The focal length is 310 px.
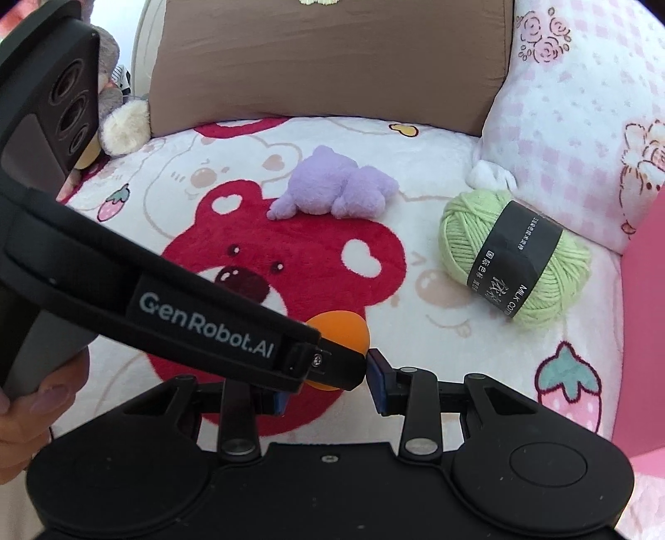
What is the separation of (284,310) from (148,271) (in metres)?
0.18

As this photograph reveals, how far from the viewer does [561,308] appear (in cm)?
16.1

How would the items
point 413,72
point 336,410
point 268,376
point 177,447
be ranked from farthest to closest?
point 413,72 > point 336,410 > point 268,376 > point 177,447

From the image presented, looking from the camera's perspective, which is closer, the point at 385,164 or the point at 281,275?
the point at 281,275

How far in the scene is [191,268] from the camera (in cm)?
27.1

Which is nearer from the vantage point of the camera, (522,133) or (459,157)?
(522,133)

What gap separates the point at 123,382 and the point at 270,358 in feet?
0.70

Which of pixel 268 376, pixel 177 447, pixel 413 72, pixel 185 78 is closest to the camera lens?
pixel 177 447

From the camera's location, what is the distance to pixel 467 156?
0.31m

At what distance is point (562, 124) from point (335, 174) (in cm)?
23.0

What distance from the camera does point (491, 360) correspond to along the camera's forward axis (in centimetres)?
19.0

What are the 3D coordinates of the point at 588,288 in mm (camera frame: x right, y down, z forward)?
(226, 1, 199)

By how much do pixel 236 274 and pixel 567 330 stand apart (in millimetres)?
279

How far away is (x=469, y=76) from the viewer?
26.9 cm

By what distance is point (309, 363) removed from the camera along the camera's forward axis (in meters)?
0.08

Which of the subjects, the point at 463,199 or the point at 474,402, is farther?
the point at 463,199

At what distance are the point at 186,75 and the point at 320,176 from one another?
1.198 ft

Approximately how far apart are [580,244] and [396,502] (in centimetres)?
20.0

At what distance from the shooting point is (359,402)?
0.621 ft

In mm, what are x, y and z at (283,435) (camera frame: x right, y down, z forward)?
(-29, 95, 181)

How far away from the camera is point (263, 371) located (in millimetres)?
73

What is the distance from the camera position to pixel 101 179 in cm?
42.8

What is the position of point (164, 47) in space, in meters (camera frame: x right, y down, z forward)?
(-0.305, -0.447, 0.382)
